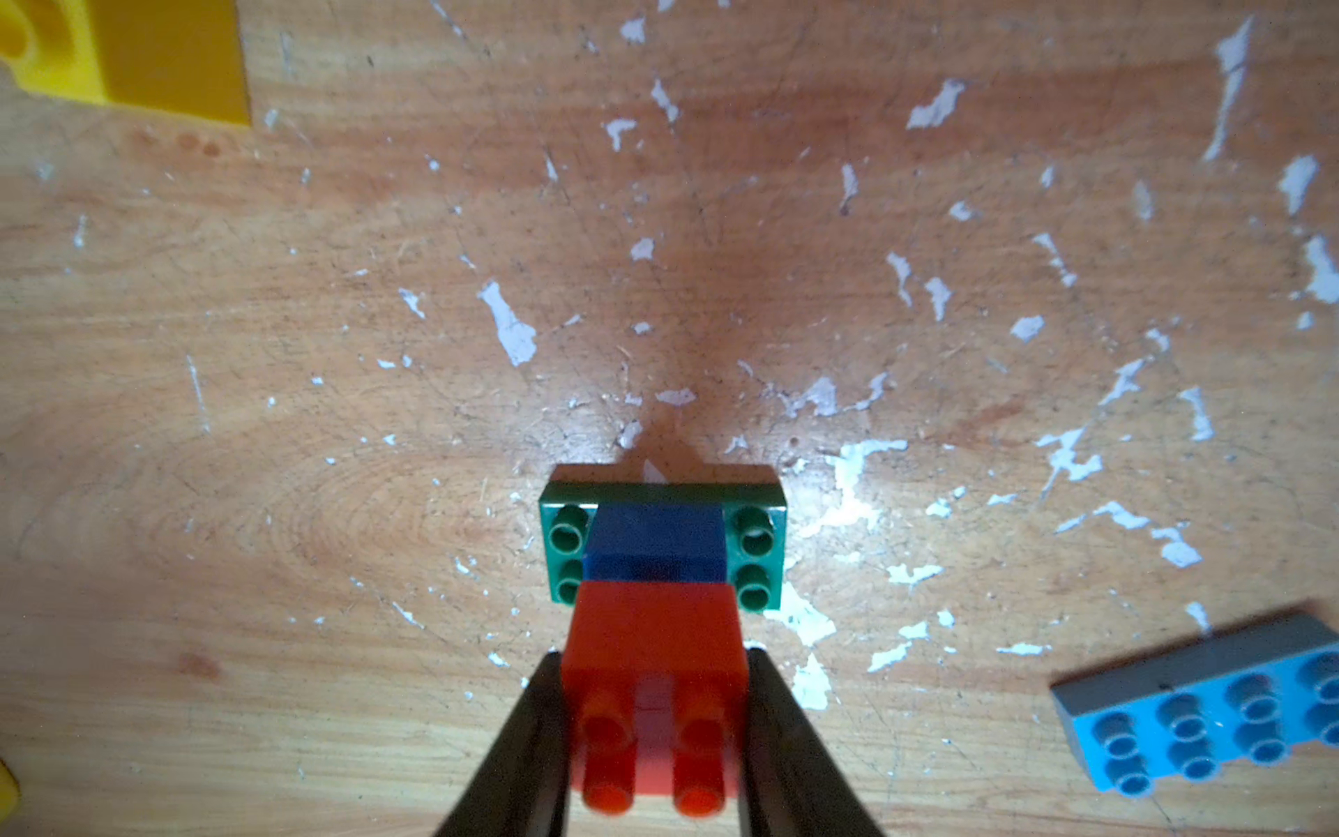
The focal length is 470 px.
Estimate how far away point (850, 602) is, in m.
0.136
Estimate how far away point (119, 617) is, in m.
0.165
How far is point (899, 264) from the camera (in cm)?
10.4
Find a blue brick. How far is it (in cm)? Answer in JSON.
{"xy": [653, 542], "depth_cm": 10.3}
